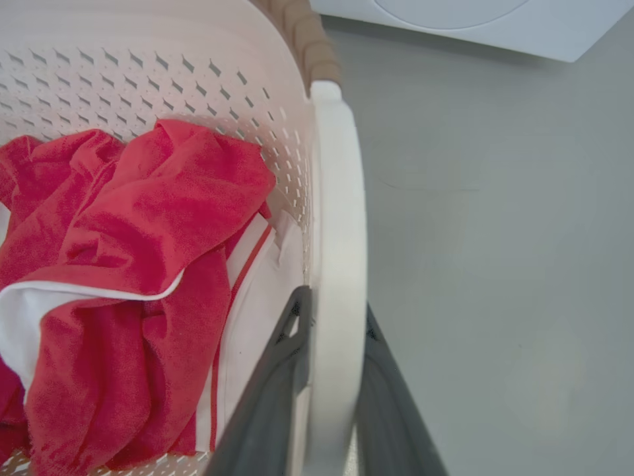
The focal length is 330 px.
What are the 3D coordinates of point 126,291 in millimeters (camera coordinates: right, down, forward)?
(-91, 25, 154)

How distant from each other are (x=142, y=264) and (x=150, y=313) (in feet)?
0.088

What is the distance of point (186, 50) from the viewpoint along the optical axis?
16.8 cm

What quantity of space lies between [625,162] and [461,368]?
19.7cm

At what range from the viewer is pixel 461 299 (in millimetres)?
234

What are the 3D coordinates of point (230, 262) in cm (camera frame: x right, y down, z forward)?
(-5.0, 1.4, 18.5)

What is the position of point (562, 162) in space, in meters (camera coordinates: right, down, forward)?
(0.185, -0.057, 0.245)

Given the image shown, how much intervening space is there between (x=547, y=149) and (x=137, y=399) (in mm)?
319

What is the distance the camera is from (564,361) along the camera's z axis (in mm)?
218

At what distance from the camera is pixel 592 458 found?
8.02 inches

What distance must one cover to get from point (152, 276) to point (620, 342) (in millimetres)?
307

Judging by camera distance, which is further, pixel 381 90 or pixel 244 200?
pixel 381 90

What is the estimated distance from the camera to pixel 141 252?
0.165 m

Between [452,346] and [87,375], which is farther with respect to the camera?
[452,346]

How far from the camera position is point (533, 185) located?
0.244 m

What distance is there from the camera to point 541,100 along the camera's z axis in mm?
255

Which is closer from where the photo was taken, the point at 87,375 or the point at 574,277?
the point at 87,375

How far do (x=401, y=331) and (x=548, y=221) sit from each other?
136mm

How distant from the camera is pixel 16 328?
148mm

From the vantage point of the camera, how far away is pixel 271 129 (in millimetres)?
185

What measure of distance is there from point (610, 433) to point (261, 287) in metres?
0.260
